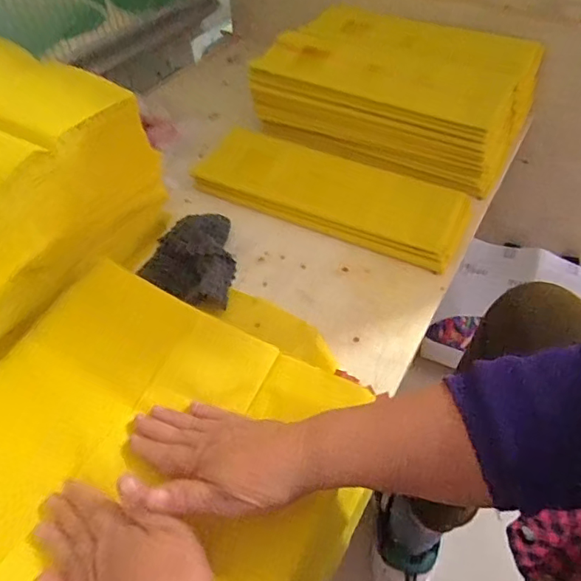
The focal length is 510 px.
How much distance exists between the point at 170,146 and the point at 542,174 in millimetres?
687

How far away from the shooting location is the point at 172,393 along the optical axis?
46.8 cm

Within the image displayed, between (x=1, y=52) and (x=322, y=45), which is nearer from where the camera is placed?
(x=1, y=52)

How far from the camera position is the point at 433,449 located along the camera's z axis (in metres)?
0.330

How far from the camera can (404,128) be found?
68.7 cm

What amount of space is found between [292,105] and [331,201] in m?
0.195

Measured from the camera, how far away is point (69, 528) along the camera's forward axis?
0.392 meters

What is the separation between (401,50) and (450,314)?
507 mm

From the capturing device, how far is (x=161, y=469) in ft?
1.316

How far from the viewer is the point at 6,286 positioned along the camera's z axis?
0.510 m

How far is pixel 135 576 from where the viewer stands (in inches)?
12.82

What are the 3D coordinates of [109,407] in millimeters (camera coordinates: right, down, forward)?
(-157, 100, 465)

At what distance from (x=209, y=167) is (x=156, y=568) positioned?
1.728ft

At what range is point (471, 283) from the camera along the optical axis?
1012 millimetres

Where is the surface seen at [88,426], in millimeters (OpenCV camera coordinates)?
(-170, 113, 456)

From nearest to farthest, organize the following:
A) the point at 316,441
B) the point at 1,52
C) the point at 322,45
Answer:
the point at 316,441 → the point at 1,52 → the point at 322,45

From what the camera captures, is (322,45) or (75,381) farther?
(322,45)

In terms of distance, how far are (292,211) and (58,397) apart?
1.158ft

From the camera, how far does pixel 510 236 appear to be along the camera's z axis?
1037mm

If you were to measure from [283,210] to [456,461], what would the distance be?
0.433m

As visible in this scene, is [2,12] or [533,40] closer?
[2,12]

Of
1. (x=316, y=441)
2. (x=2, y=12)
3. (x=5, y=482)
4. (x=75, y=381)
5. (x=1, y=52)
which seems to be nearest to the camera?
(x=316, y=441)

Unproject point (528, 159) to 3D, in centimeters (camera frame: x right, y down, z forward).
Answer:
(45.4, -25.1, 92.6)
